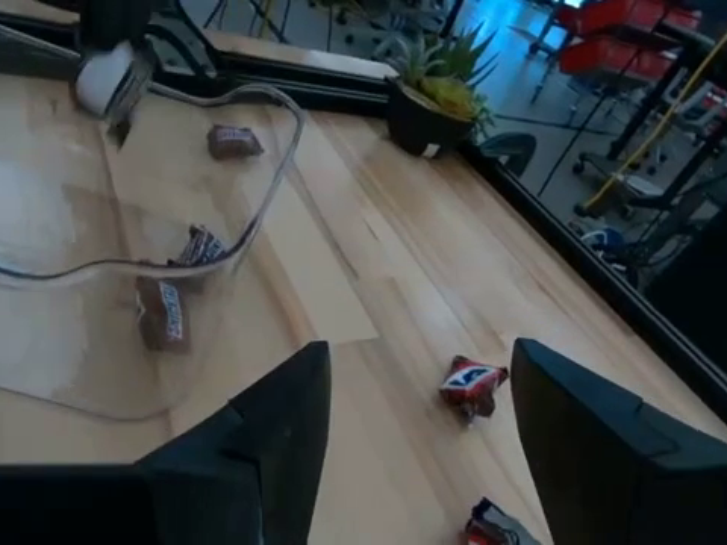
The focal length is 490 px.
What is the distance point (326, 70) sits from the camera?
0.576 m

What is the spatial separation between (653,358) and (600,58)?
156.92 inches

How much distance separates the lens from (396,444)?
0.261 metres

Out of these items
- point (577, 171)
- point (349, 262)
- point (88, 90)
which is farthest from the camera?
point (577, 171)

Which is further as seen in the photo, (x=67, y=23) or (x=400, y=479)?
(x=67, y=23)

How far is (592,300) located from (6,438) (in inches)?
17.04

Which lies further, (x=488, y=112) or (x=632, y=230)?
(x=632, y=230)

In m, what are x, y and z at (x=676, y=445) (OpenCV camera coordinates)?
(0.038, 0.021, 0.060)

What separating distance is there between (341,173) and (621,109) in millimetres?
3998

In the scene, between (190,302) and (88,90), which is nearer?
(88,90)

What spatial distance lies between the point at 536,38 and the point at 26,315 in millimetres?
4529

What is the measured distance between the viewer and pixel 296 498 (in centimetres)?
7.7

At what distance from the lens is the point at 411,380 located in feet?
0.976

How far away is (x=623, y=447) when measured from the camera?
2.47 inches

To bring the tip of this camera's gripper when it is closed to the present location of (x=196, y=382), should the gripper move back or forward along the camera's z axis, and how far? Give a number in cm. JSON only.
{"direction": "forward", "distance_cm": 13.8}

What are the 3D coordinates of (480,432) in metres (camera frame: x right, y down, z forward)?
(0.069, 0.093, 0.287)

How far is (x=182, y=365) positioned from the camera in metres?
0.251

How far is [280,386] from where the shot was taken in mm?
81

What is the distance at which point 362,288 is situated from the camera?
1.134 ft

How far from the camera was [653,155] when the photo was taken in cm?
347.7

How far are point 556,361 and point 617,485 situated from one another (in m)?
0.028

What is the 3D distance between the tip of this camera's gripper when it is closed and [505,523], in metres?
0.160

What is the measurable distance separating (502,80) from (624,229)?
1.836 meters

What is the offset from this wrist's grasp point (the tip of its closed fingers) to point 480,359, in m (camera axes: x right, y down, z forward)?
(0.069, 0.040, 0.224)

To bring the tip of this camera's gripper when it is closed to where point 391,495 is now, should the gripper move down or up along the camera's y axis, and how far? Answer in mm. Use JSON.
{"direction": "down", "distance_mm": 89}

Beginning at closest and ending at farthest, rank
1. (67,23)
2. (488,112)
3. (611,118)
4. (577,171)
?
(67,23)
(488,112)
(577,171)
(611,118)

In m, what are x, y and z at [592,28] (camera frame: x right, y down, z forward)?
(1.690, -1.802, 3.614)
